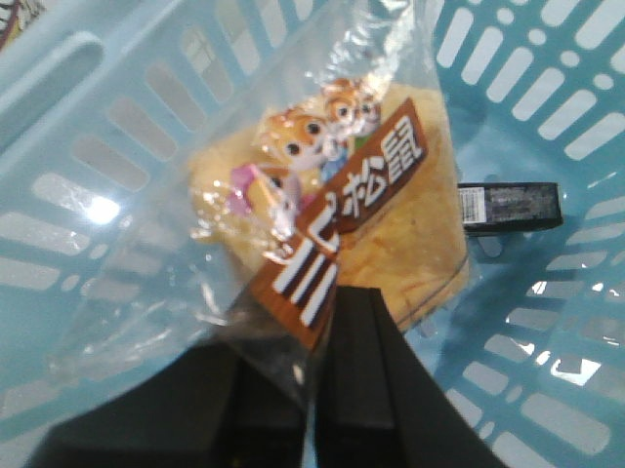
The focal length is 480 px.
Range to the spot at 458,240? roughly 14.6 centimetres
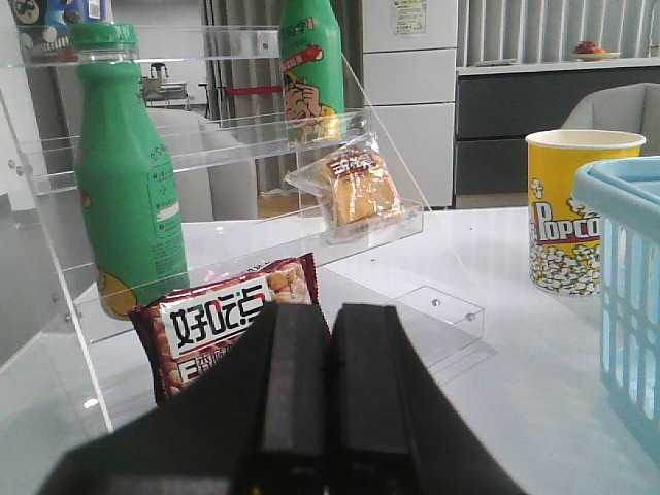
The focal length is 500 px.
Range to the spot at 339,319? roughly 10.5 centimetres
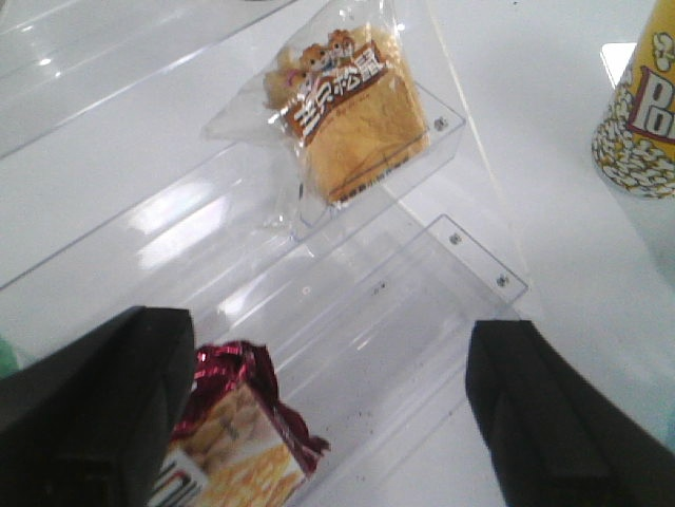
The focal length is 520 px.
Range to the spot at 83,385? roughly 8.1 centimetres
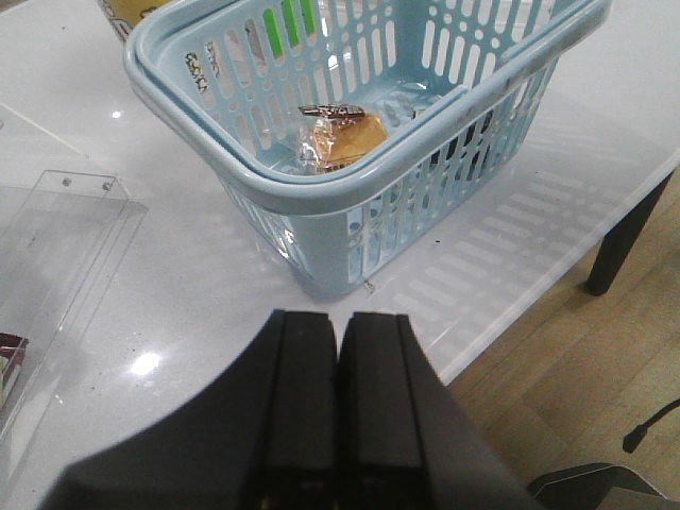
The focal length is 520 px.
Range to the spot at 451,311? roughly 43.4 centimetres
